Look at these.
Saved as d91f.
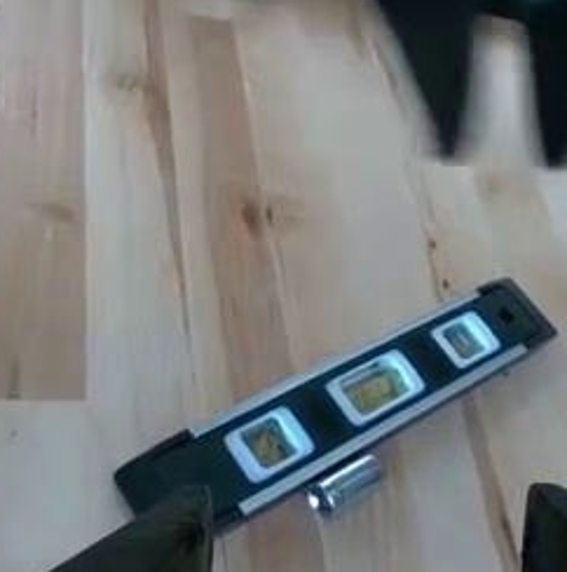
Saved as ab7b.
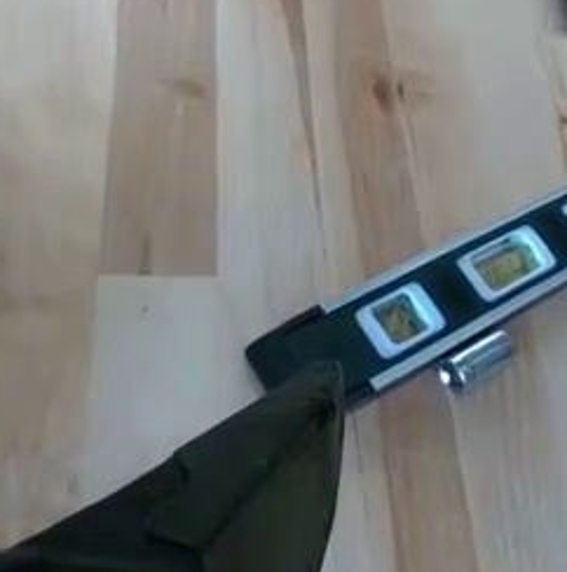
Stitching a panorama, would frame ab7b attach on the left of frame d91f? yes
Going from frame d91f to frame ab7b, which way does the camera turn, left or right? left
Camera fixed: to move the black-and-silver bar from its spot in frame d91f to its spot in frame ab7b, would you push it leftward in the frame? no
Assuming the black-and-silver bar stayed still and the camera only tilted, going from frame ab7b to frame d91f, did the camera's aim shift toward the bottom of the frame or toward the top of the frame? toward the top of the frame
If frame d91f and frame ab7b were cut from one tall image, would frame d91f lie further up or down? up
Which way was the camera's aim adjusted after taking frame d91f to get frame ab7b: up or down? down
